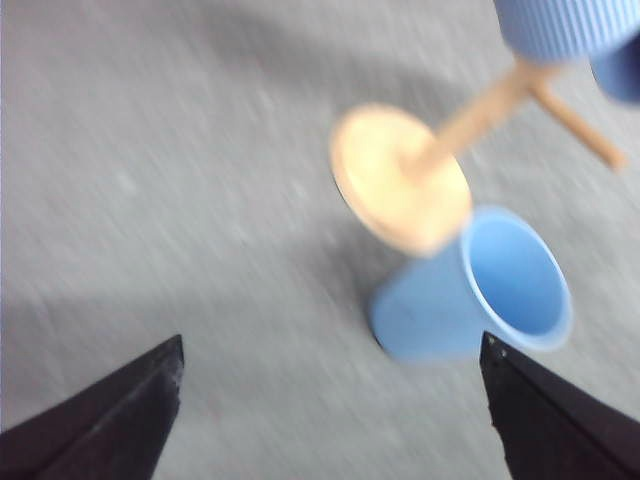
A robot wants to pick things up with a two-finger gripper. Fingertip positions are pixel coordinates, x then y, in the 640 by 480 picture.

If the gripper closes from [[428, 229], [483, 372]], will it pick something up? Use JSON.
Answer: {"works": true}

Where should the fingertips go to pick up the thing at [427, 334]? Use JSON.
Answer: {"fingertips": [[450, 228], [501, 367]]}

